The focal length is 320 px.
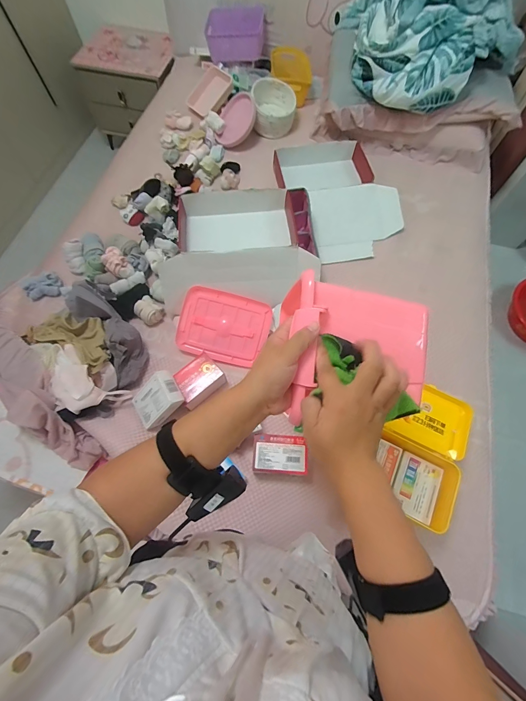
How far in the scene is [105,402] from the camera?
85.4 cm

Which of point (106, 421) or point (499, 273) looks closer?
point (106, 421)

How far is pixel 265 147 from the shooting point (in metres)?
1.422

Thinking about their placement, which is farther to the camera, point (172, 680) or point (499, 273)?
point (499, 273)

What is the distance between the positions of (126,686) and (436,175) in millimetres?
1651

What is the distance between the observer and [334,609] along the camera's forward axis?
0.399 m

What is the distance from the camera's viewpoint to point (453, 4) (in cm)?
106.5

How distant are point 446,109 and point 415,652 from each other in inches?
64.84

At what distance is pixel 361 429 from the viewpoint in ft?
1.053

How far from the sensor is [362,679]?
335 millimetres

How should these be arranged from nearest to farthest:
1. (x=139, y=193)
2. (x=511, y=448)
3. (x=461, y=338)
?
(x=461, y=338)
(x=139, y=193)
(x=511, y=448)

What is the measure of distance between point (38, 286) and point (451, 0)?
5.495 feet

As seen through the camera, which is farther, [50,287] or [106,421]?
[50,287]

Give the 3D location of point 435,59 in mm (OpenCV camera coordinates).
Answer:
(597, -1009, 1096)

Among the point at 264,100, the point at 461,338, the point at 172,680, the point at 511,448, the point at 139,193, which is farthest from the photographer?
the point at 511,448

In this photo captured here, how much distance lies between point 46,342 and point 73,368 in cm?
16.4

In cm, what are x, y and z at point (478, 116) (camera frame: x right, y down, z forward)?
(82.6, -89.8, 121.4)

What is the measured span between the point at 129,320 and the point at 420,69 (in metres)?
1.336

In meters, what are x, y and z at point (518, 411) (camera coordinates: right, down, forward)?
(1.280, 0.303, 1.584)

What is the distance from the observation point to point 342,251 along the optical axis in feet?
3.724

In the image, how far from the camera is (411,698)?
0.241m

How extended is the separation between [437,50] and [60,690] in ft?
5.577

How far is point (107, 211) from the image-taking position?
46.83 inches
